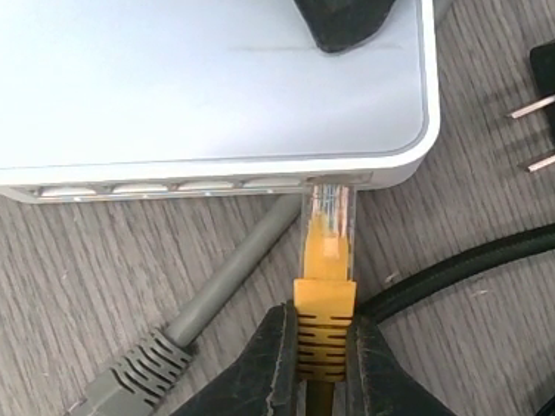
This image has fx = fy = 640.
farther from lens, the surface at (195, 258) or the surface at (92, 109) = the surface at (195, 258)
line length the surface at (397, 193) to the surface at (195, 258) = 5.2 centimetres
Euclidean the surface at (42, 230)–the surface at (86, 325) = 2.5 centimetres
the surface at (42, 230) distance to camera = 15.9 centimetres
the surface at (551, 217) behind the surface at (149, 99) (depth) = 2.3 centimetres
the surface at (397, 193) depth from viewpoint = 15.8 centimetres
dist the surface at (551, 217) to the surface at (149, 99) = 10.0 centimetres
